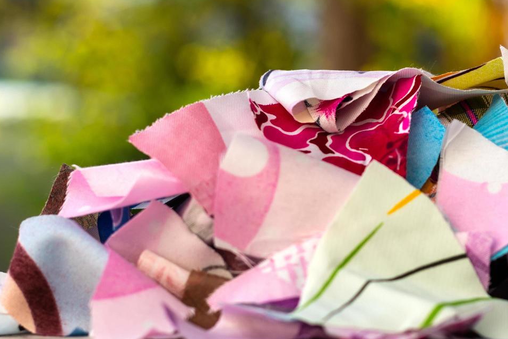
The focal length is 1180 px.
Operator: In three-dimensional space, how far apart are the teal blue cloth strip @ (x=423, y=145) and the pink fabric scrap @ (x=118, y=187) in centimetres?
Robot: 13.2
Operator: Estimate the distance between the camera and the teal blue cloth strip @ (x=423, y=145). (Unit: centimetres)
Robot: 51.0
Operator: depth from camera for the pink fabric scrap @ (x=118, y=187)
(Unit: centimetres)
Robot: 50.2
